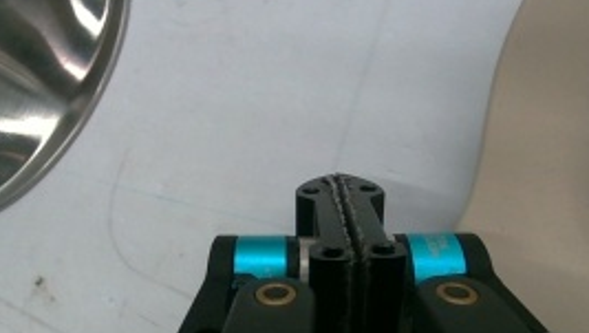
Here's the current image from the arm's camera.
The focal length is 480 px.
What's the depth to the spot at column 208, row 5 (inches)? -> 6.7 in
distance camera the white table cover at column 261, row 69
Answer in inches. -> 5.8 in
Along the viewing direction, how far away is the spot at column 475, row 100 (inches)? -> 4.4 in
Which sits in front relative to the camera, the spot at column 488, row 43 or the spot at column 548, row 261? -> the spot at column 548, row 261
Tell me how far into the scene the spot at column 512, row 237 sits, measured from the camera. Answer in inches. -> 3.4 in
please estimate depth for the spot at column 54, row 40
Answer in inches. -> 7.6 in
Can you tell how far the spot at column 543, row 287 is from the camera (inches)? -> 3.1 in
